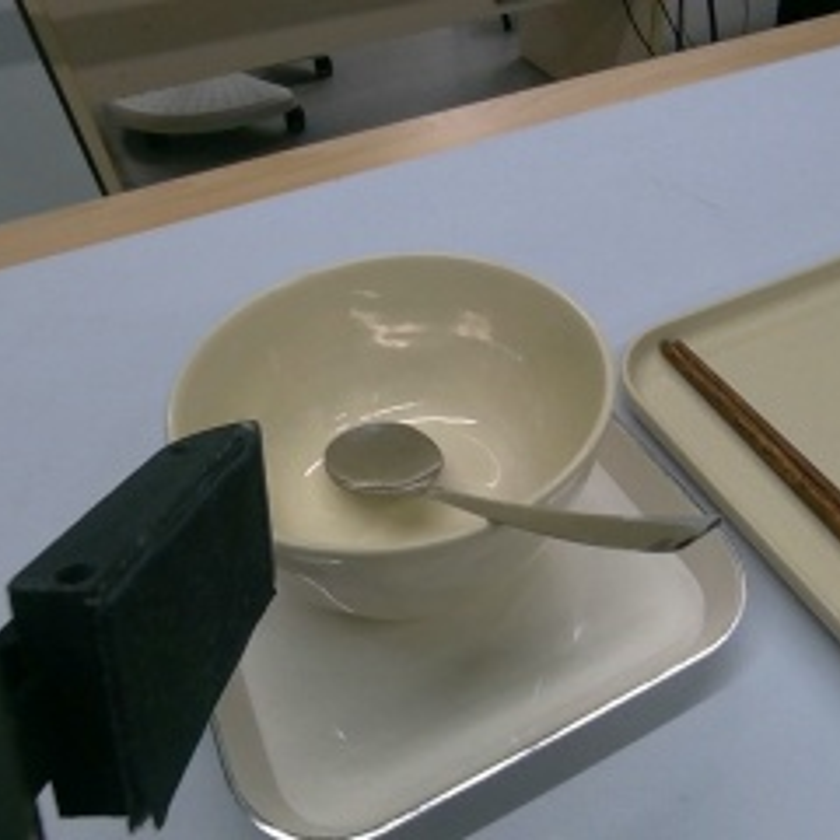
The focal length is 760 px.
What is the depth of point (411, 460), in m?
0.25
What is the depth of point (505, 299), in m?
0.24
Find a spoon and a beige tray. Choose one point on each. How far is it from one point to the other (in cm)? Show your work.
Spoon: at (383, 460), depth: about 24.7 cm
Beige tray: at (379, 712), depth: about 20.9 cm
Offset across the image: about 6.8 cm
Depth offset = 24.7 - 20.9 = 3.8 cm
Straight-line distance = sqrt(offset across the image^2 + depth offset^2) = sqrt(6.8^2 + 3.8^2) = 7.8 cm
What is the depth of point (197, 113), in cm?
166.8
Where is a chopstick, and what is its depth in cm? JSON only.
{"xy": [817, 491], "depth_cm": 25.0}
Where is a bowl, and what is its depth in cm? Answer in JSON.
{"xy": [435, 341], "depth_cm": 26.0}
